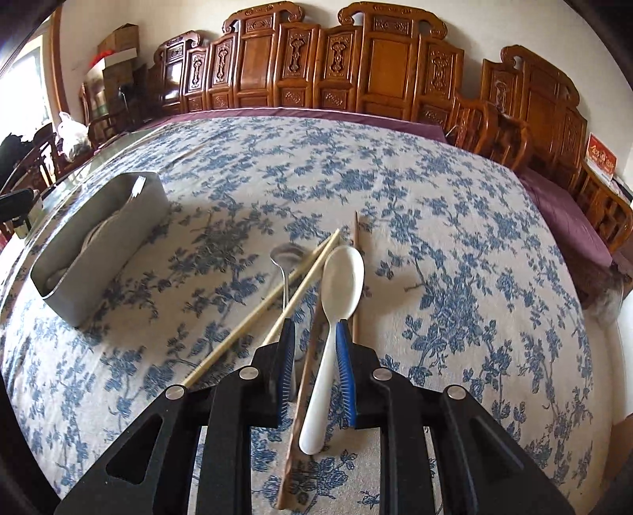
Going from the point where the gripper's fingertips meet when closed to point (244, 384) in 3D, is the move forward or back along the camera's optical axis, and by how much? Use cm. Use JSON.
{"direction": "back", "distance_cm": 5.9}

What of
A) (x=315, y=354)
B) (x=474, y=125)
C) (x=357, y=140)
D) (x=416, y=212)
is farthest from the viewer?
(x=474, y=125)

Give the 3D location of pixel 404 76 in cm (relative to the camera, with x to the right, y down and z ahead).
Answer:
(40.7, -87.4, 80.5)

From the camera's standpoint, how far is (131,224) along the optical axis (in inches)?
8.32

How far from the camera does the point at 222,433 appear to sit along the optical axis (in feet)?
0.162

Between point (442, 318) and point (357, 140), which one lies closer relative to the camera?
point (442, 318)

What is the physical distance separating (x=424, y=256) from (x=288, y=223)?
14.3 cm

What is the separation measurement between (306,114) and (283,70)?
37.8 centimetres

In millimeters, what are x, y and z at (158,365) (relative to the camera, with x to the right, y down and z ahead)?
(-121, 75, 148)

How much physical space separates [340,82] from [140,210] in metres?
1.123

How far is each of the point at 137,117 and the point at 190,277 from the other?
190.5 centimetres

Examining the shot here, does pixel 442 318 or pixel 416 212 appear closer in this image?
pixel 442 318

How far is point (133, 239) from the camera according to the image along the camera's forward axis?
219mm

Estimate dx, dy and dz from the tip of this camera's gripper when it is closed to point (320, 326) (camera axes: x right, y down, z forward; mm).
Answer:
(3, 7, 47)

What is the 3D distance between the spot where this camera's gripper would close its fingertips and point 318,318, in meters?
0.052

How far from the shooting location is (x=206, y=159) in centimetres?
37.4

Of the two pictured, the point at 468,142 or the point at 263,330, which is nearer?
the point at 263,330

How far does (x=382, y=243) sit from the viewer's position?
0.234 metres

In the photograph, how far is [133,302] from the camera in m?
0.184

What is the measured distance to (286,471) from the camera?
0.108m

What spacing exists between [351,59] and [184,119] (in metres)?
0.980

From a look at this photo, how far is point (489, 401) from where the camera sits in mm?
128

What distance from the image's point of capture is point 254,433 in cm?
12.4

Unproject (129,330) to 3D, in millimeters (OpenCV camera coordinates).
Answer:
(-165, 56, 165)

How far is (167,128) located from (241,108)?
74.2 centimetres

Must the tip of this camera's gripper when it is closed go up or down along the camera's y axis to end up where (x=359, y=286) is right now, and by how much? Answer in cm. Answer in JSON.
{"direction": "up", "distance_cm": 2.2}

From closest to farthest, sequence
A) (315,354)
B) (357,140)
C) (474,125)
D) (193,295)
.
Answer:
1. (315,354)
2. (193,295)
3. (357,140)
4. (474,125)
